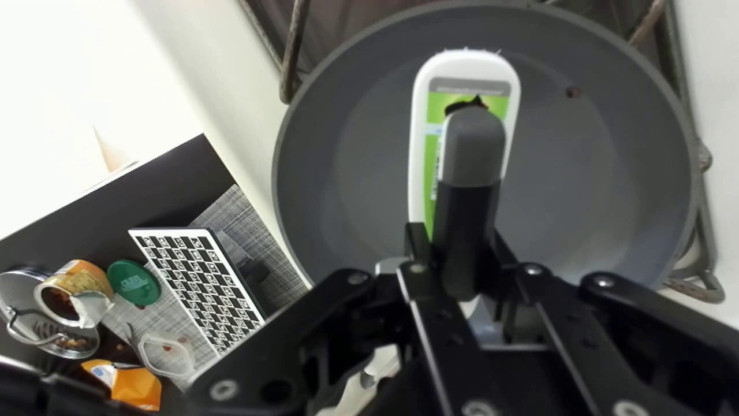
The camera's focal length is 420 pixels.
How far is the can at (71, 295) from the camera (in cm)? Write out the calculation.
True size: about 10.8 cm
Endpoints: (56, 320), (92, 263)
Size in pixels = sqrt((92 - 56)^2 + (320 - 263)^2) = 67 px
Depth = focal length * true size / size in pixels = 420 * 10.8 / 67 = 67.7 cm
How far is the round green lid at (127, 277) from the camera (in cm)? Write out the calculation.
True size: about 9.0 cm
Endpoints: (110, 265), (157, 299)
Size in pixels = sqrt((157 - 110)^2 + (299 - 265)^2) = 58 px
Depth = focal length * true size / size in pixels = 420 * 9.0 / 58 = 65.2 cm
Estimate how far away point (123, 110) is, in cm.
142.4
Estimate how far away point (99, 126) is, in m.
1.470
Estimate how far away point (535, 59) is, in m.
0.200
